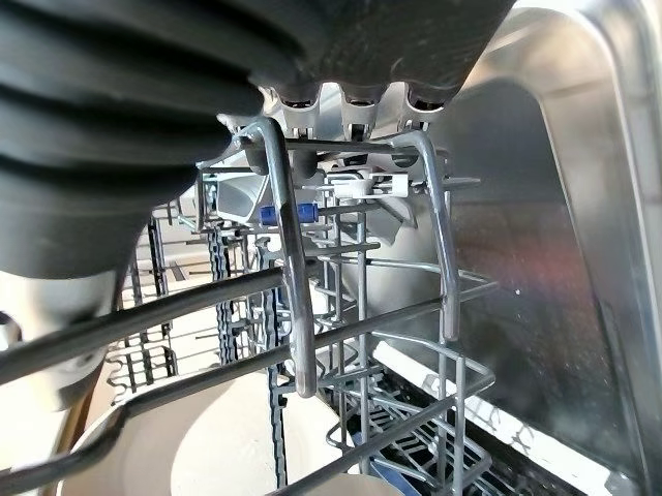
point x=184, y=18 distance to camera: 54 mm
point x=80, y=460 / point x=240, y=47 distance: 121 mm
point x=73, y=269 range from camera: 71 mm
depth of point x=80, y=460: 99 mm
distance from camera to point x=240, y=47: 58 mm
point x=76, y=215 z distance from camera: 62 mm
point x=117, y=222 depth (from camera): 68 mm
